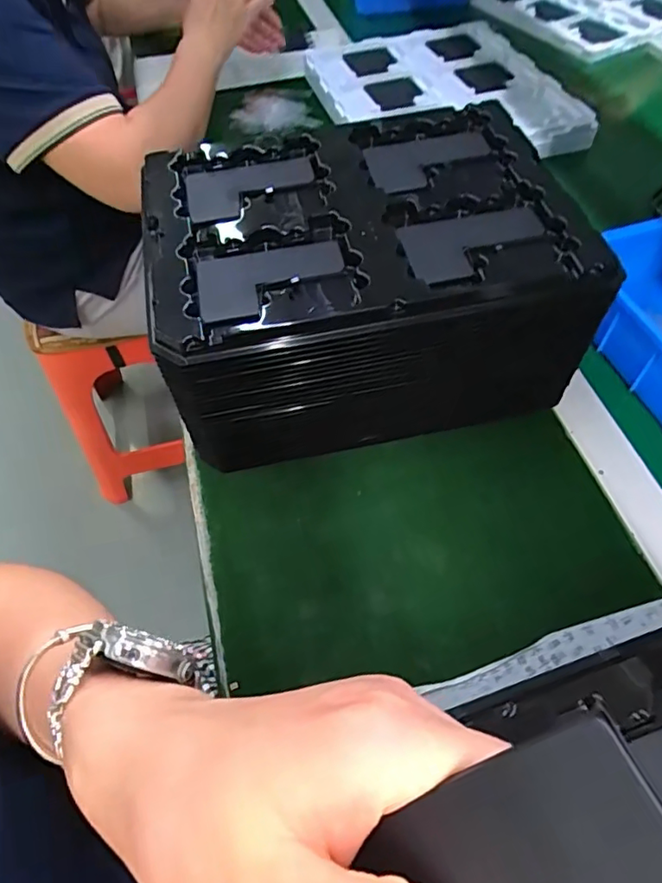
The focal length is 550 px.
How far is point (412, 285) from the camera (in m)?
0.365
